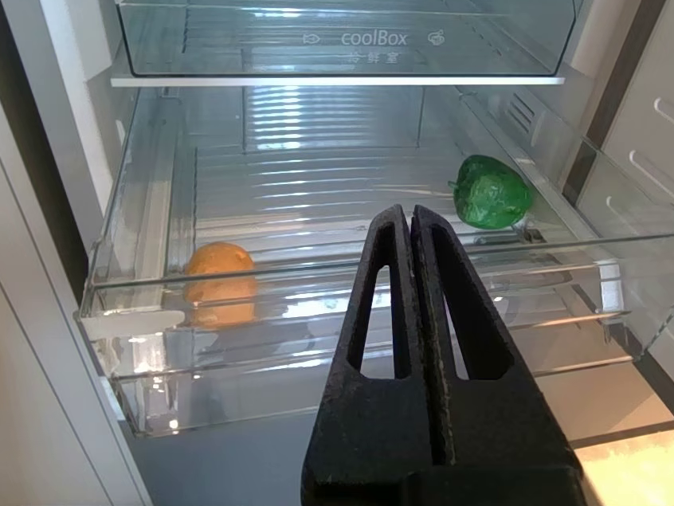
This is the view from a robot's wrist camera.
Which of the green bell pepper located at (x=490, y=190) or the tan-brown potato would come nearer the other if slid rightward in the camera's view?
Options: the tan-brown potato | the green bell pepper
the tan-brown potato
Pulled directly away from the camera, would the green bell pepper located at (x=490, y=190) lead the way ahead of the tan-brown potato?
Options: no | yes
yes
Which direction, as seen by the camera, would carry the green bell pepper located at (x=490, y=190) toward the tan-brown potato rather than away from it: left or right?
Options: left | right
left
Turn the image upside down: which of the green bell pepper located at (x=490, y=190) or the tan-brown potato would now appear higher?
Options: the tan-brown potato | the green bell pepper
the tan-brown potato
